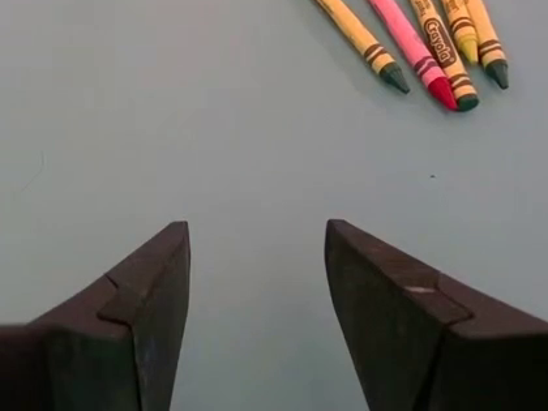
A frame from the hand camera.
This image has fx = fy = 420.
Going by the picture, should the yellow-wrapped crayon seen at (461, 24) be shifted right or left to make it less off-centre?
Answer:
Left
If grasping right here misses the yellow crayon seen at (446, 56), was the gripper too far to the left or right in the camera view?
Answer:
Left
